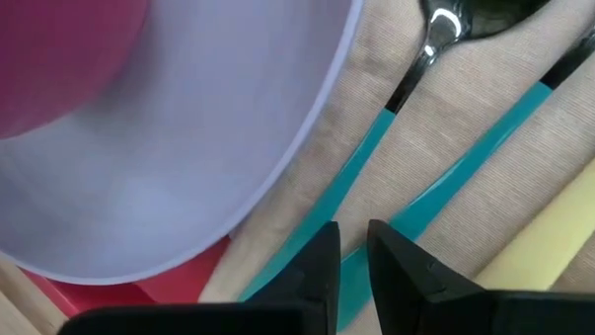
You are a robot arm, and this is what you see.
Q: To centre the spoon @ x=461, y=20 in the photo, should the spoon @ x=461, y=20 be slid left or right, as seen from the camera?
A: Left.
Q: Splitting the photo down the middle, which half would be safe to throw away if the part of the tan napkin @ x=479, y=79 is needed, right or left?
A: Left.
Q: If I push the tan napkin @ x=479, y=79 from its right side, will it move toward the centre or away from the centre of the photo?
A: Toward the centre.
